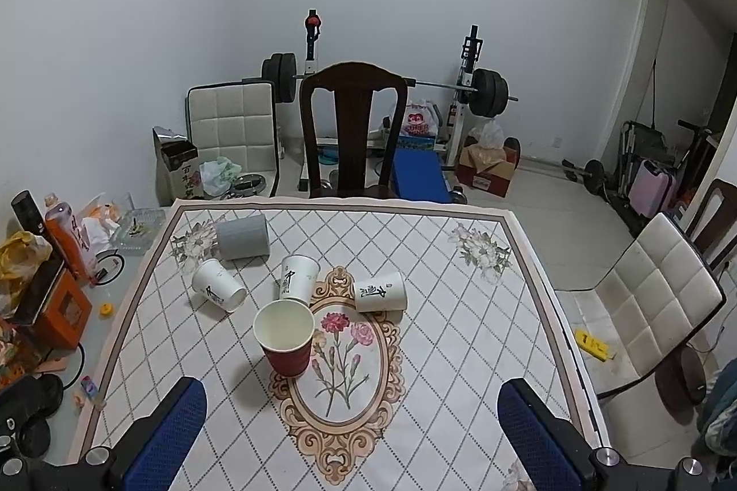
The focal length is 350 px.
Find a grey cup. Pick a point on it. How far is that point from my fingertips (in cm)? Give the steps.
Where the fingertips would meet: pixel (353, 377), depth ≈ 12.9 cm
Grey cup: pixel (243, 236), depth ≈ 67.8 cm
Forward = object depth - fingertip depth = 67.8 - 12.9 = 54.9 cm
Right of the fingertips ≈ -21.6 cm
Down from the fingertips ≈ -12.3 cm
Total distance = sqrt(forward^2 + right^2 + down^2) = sqrt(54.9^2 + (-21.6)^2 + (-12.3)^2) = 60.3 cm
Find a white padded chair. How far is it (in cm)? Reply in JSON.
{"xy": [650, 302], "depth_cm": 85.5}
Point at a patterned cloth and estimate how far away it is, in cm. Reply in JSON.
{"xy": [439, 406], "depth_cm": 52.8}
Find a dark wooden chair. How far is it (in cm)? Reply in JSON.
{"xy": [351, 127], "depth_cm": 133.3}
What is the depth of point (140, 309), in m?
0.625
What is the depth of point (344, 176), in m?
1.467
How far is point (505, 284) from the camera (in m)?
0.719
